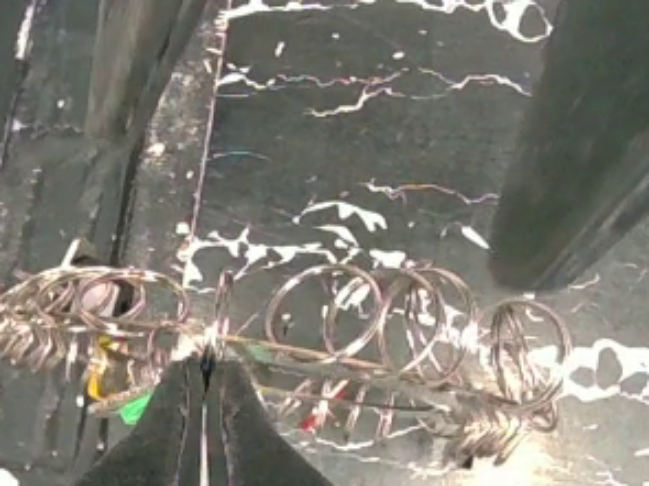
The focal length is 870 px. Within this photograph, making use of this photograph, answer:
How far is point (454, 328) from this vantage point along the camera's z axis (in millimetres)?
372

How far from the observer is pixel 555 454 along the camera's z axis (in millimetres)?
361

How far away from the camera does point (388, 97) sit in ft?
1.30

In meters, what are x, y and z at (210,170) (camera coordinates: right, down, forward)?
(-0.053, -0.033, 0.392)

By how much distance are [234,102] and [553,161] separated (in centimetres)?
28.3

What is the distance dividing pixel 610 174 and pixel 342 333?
0.862ft

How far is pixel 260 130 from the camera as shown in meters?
0.39

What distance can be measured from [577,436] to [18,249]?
25.7 centimetres

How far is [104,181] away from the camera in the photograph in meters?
0.40

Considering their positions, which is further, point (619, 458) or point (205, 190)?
point (205, 190)

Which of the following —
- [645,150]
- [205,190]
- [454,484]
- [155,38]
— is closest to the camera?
[155,38]

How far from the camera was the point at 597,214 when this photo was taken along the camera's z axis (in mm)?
119

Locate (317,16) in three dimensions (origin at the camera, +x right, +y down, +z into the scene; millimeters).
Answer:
(-4, -105, 405)

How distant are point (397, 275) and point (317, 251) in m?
0.04

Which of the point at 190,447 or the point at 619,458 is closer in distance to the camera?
the point at 190,447

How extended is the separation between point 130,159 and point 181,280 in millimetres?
65

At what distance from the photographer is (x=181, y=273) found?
15.09 inches

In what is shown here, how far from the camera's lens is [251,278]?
0.38 m

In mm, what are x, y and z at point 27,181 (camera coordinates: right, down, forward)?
(-141, -29, 397)

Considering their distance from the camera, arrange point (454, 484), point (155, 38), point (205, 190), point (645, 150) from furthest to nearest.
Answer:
1. point (205, 190)
2. point (454, 484)
3. point (645, 150)
4. point (155, 38)

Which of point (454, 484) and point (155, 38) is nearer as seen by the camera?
point (155, 38)

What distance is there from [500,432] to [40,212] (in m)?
0.23

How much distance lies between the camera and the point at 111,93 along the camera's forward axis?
3.92 inches
